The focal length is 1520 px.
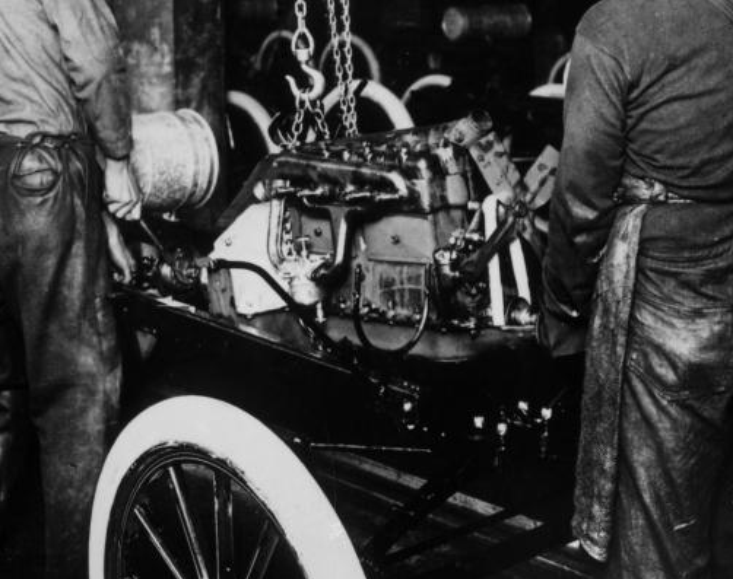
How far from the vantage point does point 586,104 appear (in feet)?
8.61

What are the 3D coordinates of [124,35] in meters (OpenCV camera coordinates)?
(-1.00, -1.05, 6.24)

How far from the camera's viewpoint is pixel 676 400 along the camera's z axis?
104 inches

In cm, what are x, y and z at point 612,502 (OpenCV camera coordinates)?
(43, 37, 273)

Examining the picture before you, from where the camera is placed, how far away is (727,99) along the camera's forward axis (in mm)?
2602

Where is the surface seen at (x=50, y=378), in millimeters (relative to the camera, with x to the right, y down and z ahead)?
(-783, 221, 3739)

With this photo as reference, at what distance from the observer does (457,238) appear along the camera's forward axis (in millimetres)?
3642

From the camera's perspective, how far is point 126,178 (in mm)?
3878

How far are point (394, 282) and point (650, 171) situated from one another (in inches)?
48.3

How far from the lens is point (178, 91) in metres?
6.19

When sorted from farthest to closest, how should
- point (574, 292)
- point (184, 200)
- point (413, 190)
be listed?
point (184, 200)
point (413, 190)
point (574, 292)

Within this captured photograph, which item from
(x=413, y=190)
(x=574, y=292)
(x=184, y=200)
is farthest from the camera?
(x=184, y=200)

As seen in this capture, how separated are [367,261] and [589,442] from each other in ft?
4.01

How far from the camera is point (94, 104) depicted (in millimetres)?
3741

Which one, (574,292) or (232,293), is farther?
(232,293)

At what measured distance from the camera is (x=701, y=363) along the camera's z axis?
264 centimetres

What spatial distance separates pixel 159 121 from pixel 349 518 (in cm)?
185

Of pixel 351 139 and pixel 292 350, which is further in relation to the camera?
pixel 351 139

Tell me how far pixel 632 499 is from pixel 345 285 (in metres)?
1.33

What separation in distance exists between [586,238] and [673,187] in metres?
0.18

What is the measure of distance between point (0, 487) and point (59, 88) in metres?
1.08

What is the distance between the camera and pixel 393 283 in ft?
12.4
